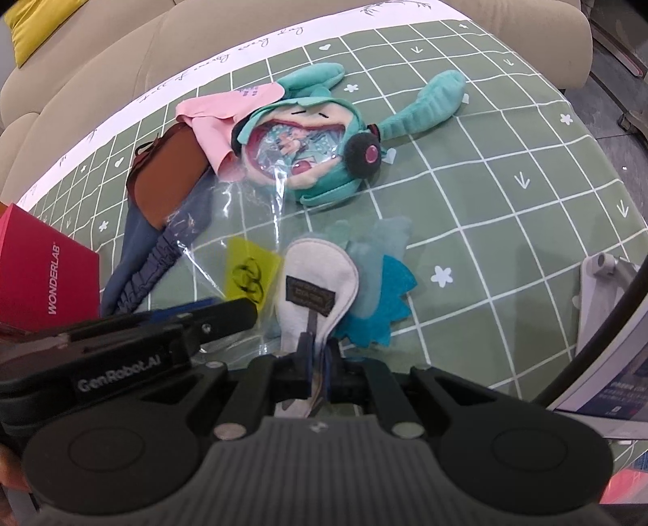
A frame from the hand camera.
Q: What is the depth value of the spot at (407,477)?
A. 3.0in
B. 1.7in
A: B. 1.7in
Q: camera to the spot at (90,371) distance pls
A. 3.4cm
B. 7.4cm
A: B. 7.4cm
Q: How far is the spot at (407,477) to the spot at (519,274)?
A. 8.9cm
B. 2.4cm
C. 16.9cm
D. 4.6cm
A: C. 16.9cm
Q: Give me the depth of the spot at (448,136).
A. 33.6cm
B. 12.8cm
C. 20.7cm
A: C. 20.7cm
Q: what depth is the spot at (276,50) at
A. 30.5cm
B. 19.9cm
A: A. 30.5cm
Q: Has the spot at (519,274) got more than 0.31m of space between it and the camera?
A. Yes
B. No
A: B. No
